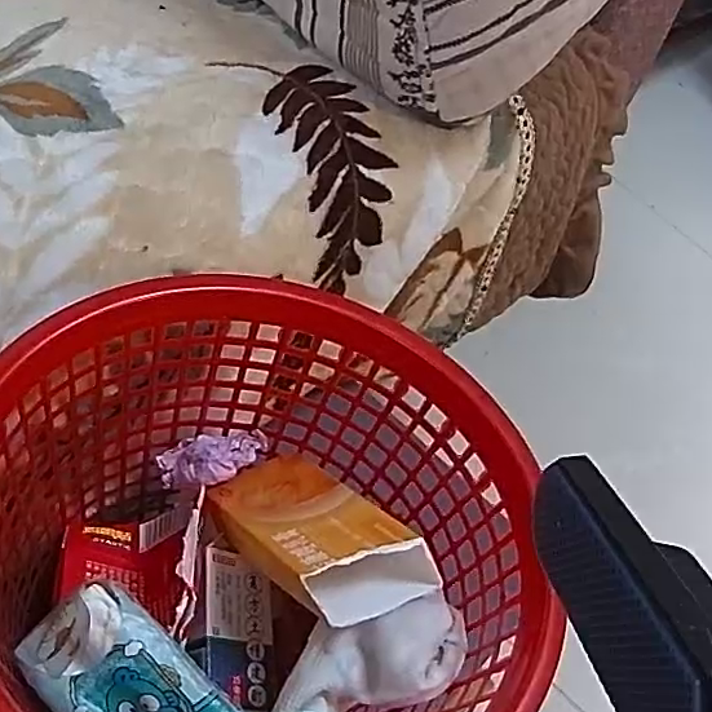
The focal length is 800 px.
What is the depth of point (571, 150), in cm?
53.4
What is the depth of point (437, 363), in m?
0.296
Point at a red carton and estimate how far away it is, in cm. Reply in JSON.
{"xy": [111, 540], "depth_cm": 33.2}
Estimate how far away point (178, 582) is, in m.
0.285
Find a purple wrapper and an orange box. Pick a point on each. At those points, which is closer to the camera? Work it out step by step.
Purple wrapper: pixel (212, 456), depth ≈ 33.2 cm
Orange box: pixel (310, 530), depth ≈ 27.6 cm
Compare the depths: 27.6 < 33.2
Answer: orange box
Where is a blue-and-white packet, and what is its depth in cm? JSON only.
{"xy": [128, 684], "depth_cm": 24.3}
